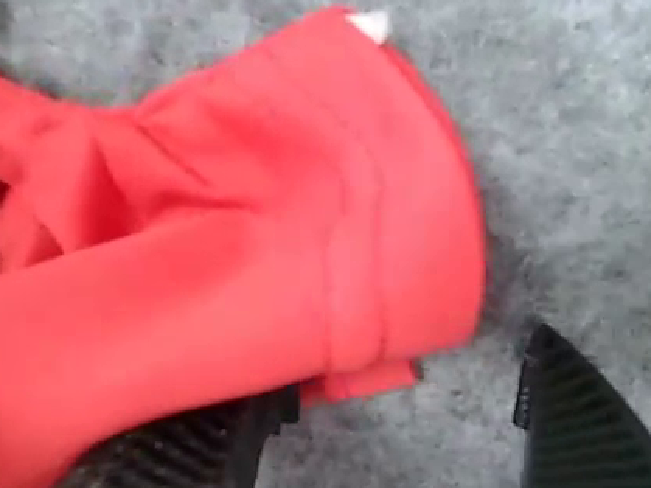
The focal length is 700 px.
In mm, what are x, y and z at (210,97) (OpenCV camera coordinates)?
(-16, -21, 101)

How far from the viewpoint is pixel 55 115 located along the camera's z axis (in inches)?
4.17

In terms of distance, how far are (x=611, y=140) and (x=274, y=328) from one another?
5.8 centimetres

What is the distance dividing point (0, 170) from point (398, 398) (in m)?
0.076

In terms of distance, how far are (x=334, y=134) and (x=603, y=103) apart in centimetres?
4.0

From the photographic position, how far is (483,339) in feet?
0.397

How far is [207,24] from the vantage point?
10.5 cm

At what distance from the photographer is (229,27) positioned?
0.105 meters

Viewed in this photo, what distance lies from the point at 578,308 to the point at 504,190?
0.025 meters

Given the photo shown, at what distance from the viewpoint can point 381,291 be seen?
0.108 m

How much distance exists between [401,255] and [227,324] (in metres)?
0.029

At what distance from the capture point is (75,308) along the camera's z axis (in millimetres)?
106

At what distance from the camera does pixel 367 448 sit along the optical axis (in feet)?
0.435

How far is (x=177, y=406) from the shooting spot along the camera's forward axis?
0.103m

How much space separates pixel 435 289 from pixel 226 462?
4.0 cm

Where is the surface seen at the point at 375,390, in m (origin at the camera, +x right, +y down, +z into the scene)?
(0.009, 0.026, 0.125)

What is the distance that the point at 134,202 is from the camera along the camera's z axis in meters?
0.109

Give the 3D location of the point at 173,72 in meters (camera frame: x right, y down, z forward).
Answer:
(-0.023, -0.025, 0.105)
